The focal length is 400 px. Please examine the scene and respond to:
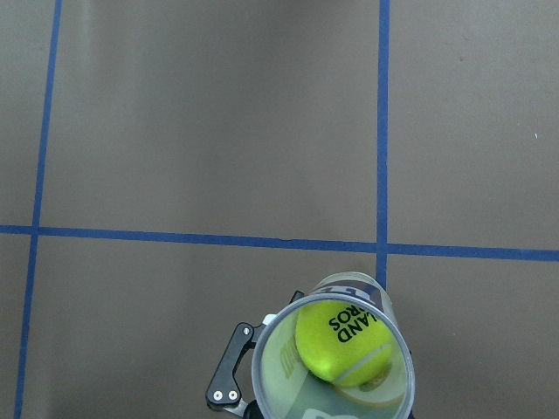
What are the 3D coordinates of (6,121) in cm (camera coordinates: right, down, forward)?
(-34.6, -10.9, 50.8)

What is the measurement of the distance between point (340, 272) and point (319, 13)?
0.274 metres

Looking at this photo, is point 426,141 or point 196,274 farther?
point 196,274

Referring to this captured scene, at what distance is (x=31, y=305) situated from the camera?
1.561 ft

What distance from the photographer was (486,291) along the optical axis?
1.213ft

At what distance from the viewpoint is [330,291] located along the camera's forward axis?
236mm

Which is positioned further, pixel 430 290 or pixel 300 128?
pixel 300 128

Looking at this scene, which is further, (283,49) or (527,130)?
(283,49)

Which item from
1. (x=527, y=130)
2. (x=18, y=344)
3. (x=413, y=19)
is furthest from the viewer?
(x=18, y=344)

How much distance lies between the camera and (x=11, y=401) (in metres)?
0.470

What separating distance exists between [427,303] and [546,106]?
0.214 meters

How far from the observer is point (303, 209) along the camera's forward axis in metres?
0.414

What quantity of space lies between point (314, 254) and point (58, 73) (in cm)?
38.5

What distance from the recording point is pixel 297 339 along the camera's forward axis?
268 mm

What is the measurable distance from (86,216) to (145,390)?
0.208 metres

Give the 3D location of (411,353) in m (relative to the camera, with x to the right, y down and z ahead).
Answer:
(0.124, 0.137, 0.379)

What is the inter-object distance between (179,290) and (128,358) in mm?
95

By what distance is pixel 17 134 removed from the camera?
1.650 ft

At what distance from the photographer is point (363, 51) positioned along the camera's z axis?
415 mm

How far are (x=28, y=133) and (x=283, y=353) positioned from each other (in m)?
0.439

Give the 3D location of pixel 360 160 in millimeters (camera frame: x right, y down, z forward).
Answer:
(81, -48, 406)

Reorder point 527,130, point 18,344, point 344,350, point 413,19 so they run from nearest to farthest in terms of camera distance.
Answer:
point 344,350 < point 527,130 < point 413,19 < point 18,344

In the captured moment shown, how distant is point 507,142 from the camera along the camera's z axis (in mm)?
377
